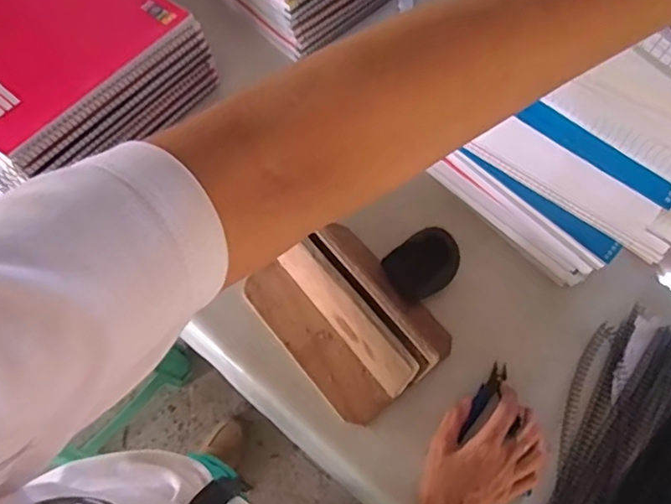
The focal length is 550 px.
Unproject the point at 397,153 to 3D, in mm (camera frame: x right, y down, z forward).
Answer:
(25, -40, 223)

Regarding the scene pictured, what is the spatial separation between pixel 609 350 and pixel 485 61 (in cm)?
46.9

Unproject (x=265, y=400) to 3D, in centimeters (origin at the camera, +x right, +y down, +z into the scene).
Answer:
(-7.1, 15.1, 56.3)

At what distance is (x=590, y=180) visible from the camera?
0.489 m

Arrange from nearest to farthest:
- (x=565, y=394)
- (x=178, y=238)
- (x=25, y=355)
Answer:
(x=25, y=355), (x=178, y=238), (x=565, y=394)

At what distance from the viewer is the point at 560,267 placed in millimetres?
542

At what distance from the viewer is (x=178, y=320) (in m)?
0.210

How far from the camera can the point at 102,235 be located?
0.178 meters

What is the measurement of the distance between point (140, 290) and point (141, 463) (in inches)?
13.56

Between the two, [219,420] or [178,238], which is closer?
[178,238]

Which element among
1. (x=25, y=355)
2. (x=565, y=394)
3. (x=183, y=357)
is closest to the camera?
(x=25, y=355)

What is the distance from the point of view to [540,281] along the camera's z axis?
60.3cm

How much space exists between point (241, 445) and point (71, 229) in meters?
1.169

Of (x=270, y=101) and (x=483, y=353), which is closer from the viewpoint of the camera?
(x=270, y=101)

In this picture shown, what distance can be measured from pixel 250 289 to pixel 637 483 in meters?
0.430

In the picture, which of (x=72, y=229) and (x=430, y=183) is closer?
(x=72, y=229)

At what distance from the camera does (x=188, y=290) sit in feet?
0.661

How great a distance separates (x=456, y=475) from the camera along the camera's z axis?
19.36 inches

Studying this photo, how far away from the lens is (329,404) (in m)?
0.545

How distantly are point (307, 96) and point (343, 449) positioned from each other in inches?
16.33

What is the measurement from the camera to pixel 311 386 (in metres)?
0.548

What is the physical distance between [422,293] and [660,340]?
0.256 meters

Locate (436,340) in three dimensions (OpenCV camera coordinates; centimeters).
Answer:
(10.6, 9.3, 57.5)
